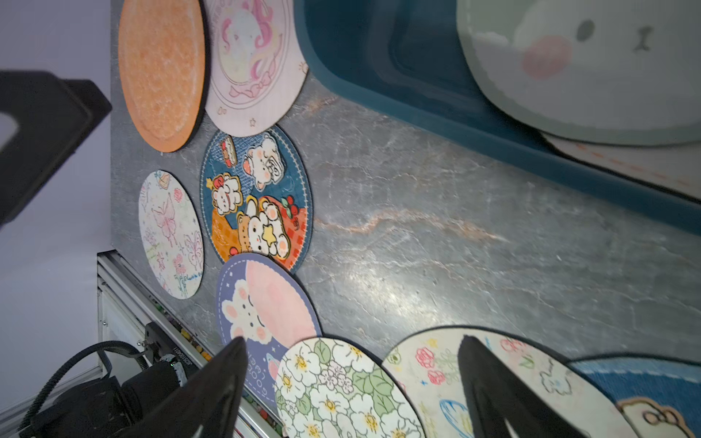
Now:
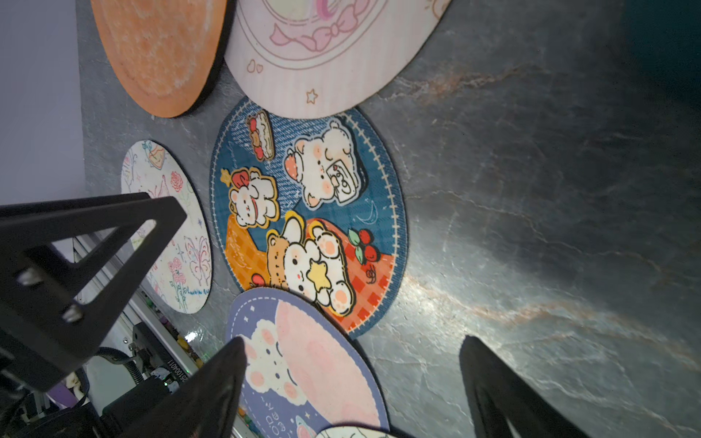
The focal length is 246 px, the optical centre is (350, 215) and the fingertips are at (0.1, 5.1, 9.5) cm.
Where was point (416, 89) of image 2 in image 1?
[303, 110]
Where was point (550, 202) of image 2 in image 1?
[368, 155]
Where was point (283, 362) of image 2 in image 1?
[254, 311]
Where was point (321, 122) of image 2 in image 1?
[259, 136]
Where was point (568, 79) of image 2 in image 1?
[361, 93]
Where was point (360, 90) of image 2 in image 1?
[276, 114]
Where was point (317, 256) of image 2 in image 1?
[266, 221]
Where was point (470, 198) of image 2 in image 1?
[336, 162]
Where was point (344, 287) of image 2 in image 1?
[283, 238]
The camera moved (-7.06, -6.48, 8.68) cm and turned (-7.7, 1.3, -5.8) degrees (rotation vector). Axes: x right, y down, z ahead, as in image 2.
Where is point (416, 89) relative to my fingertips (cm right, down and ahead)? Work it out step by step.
Match in image 1: (303, 110)
Lens distortion: small
Without the rotation = (303, 110) rotated by (7.7, -1.3, 5.8) degrees = (307, 63)
Parallax in x = 307 − 416 = -109 px
Pixels from centre = 307 − 350 = -43 px
Depth = (focal length × move right − pixels from centre × move ahead) / parallax = (246 × (-7.06) − (-43) × 8.68) / (-109) = (-1736.76 − (-373.24)) / (-109) = -1363.52 / (-109) = 12.5 cm
Right of the camera ≈ 3.4 cm
Down from the camera ≈ -6.0 cm
From the fingertips = (right, down, depth) − fingertips = (3.4, -6.0, 12.5) − (0.1, 5.1, 9.5) = (3.3, -11.1, 3.0) cm
Between the fingers? no
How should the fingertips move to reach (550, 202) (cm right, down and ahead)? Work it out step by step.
Match in image 1: (368, 155)
Lens distortion: small
Without the rotation = (368, 155) rotated by (7.7, -1.3, 5.8) degrees = (371, 121)
Parallax in x = 371 − 550 = -179 px
Pixels from centre = 371 − 350 = 21 px
Depth = (focal length × move right − pixels from centre × move ahead) / parallax = (246 × (-7.06) − 21 × 8.68) / (-179) = (-1736.76 − 182.28) / (-179) = -1919.04 / (-179) = 10.7 cm
Right of the camera = (x − centre x) × depth / focal length = (550 − 350) × 10.7 / 246 = 8.7 cm
Down from the camera = (y − centre y) × depth / focal length = (202 − 215) × 10.7 / 246 = -0.6 cm
From the fingertips = (right, down, depth) − fingertips = (8.7, -0.6, 10.7) − (0.1, 5.1, 9.5) = (8.6, -5.7, 1.2) cm
Between the fingers? no
